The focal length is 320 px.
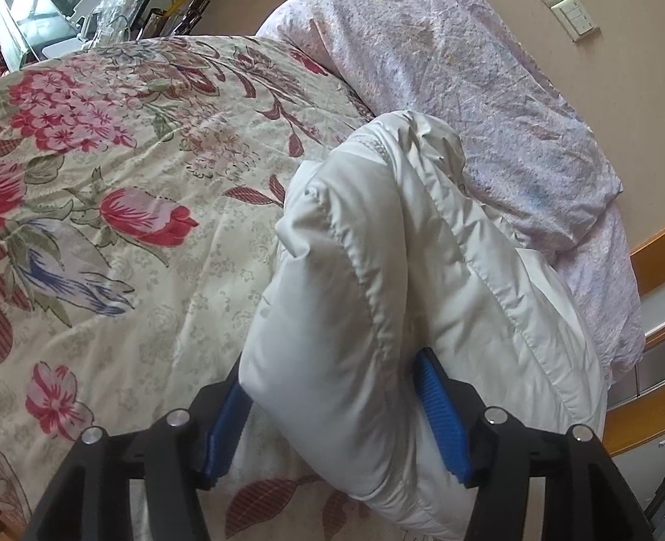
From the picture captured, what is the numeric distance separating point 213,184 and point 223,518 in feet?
0.526

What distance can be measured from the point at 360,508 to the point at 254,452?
0.067m

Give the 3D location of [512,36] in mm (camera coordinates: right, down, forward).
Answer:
(312, -413, 368)

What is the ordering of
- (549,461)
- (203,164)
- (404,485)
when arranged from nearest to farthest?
(549,461), (404,485), (203,164)

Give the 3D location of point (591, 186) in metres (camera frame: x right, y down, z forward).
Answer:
(0.487, -0.163, 0.428)

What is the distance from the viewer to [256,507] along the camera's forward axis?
0.315 feet

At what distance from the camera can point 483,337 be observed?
0.131 m

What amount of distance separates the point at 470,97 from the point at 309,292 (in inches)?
18.67

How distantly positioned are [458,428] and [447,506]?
5.8cm

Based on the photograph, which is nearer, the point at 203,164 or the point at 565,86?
the point at 203,164

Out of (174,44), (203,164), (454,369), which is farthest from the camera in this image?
(174,44)

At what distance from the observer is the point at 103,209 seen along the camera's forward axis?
0.356 feet

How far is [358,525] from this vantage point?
0.120m

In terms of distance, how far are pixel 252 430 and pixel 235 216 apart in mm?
107

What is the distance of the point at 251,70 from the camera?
253 millimetres

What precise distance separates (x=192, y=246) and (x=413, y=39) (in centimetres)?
44.5

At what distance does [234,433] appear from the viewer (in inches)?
3.25

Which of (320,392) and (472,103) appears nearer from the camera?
(320,392)

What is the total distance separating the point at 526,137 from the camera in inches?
16.16

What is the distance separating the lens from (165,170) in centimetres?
14.1

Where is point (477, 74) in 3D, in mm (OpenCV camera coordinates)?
(223, -307, 384)

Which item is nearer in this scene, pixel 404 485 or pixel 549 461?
pixel 549 461

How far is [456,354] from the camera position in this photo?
0.124 meters
